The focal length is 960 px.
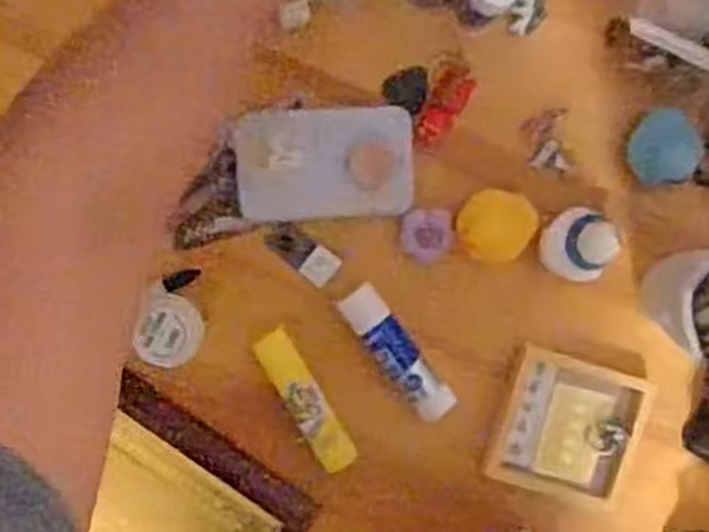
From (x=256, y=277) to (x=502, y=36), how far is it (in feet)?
0.707

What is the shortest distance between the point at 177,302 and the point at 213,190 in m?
0.093

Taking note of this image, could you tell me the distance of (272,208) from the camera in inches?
23.04

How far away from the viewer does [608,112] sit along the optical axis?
0.615 meters

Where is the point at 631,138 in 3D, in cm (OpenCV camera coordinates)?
(17.5, -8.0, 60.6)

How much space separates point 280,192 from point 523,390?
199mm

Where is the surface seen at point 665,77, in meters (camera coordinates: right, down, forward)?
(0.197, -0.119, 0.612)

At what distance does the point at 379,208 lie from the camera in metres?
0.594

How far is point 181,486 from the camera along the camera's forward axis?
606mm

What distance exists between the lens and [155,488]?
0.603 metres

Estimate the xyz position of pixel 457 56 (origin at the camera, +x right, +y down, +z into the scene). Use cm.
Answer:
(6.4, -12.9, 60.3)

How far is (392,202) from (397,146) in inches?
1.34

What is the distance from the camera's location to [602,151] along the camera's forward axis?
0.620m

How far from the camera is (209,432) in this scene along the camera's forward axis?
2.008 ft

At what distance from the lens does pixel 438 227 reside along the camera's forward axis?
1.985 feet

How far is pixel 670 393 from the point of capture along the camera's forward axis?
0.627 meters

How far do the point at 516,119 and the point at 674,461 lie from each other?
249 millimetres

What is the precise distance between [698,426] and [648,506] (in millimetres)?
63
